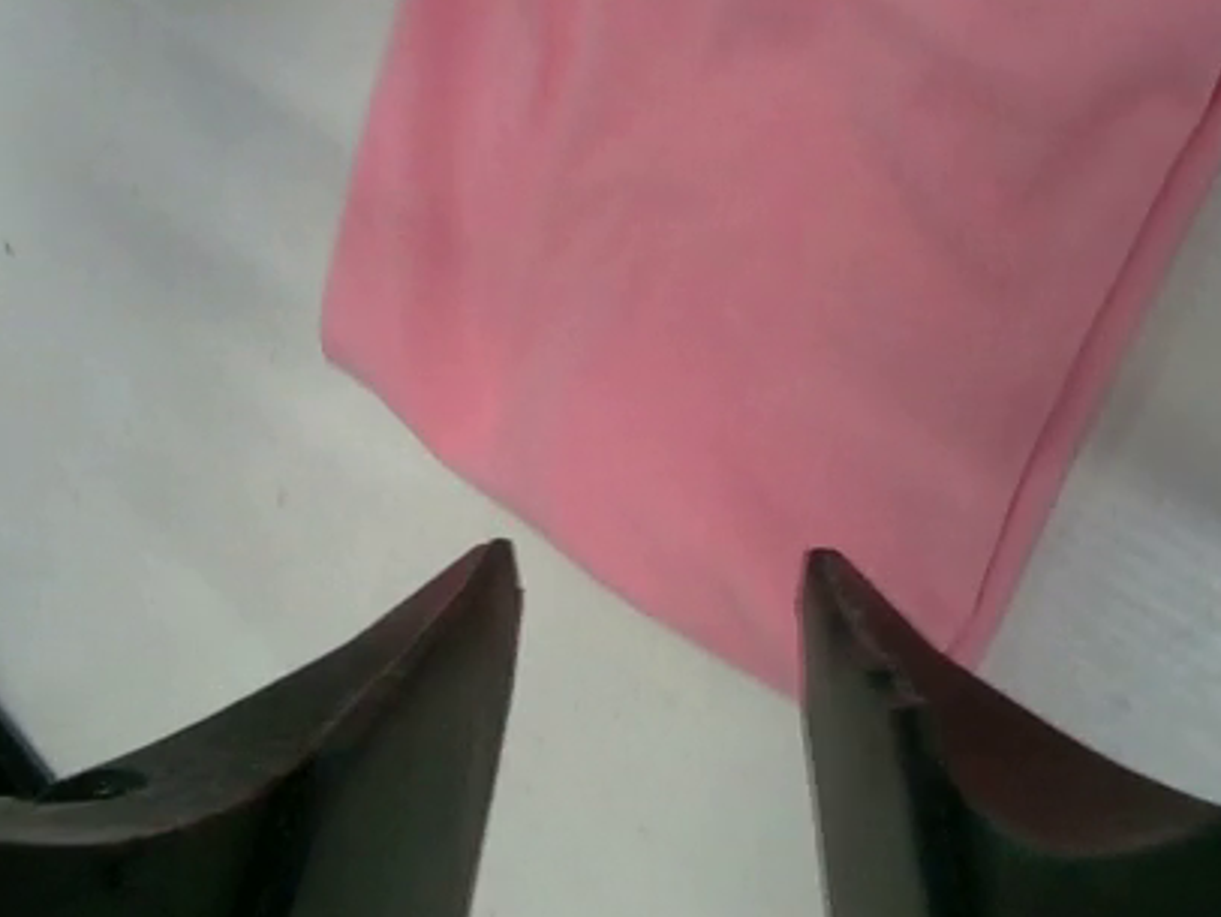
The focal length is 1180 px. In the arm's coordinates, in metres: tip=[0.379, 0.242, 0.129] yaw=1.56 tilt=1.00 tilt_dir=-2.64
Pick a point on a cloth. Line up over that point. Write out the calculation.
Cloth: pixel (831, 49)
Where the gripper would land: (984, 504)
Offset right in the image: about -0.032 m
Offset up in the image: about 0.091 m
Image right, in the arm's axes = (cos(yaw), sin(yaw)) = (cos(1.56), sin(1.56)) = (0.011, 1.000)
Image up, in the arm's axes = (-sin(yaw), cos(yaw)) = (-1.000, 0.011)
Move = offset right * image right + offset up * image up = -0.032 * (0.011, 1.000) + 0.091 * (-1.000, 0.011) = (-0.091, -0.031) m
Target = tip + move = (0.379, 0.242) + (-0.091, -0.031) = (0.288, 0.211) m
Length of the move = sqrt((-0.091)^2 + (-0.031)^2) = 0.096 m
Lined up already (within 0.02 m)? 0.096 >= 0.02, so no
